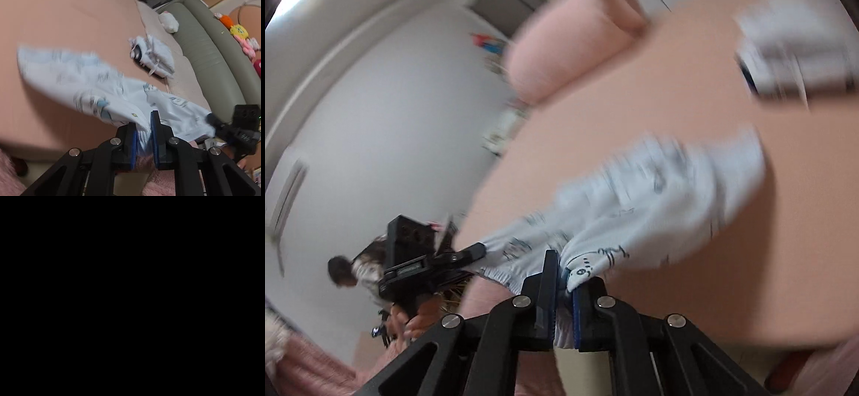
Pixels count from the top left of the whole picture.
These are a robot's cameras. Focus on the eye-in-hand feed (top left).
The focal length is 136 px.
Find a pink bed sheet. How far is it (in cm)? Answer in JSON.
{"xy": [48, 17], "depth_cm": 29.5}
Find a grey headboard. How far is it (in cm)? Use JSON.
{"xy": [203, 48], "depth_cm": 108.5}
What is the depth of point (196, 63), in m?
1.069
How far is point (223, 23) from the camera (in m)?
1.074
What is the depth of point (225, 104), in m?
0.866
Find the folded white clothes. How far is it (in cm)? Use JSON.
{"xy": [157, 57], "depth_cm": 58.3}
